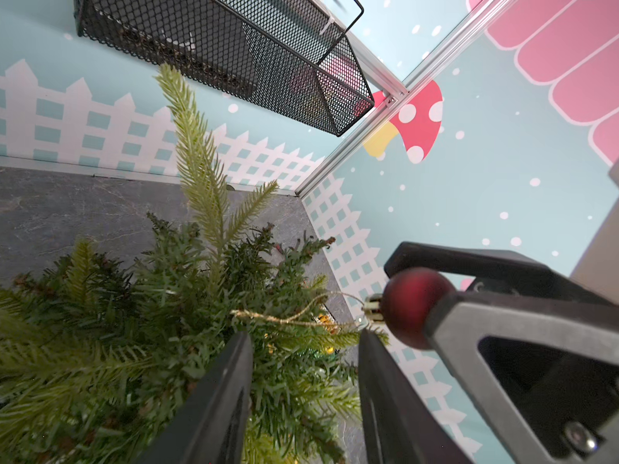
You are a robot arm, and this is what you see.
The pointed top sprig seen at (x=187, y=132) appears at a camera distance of 152 millimeters.
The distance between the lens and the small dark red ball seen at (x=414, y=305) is 88 millimeters.
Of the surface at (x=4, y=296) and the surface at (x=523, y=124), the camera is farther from the surface at (x=523, y=124).
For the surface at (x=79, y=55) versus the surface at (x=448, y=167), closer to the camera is the surface at (x=79, y=55).
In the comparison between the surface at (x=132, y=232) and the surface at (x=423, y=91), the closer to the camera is the surface at (x=132, y=232).
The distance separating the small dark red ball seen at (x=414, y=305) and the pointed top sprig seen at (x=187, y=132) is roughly 148 millimeters.
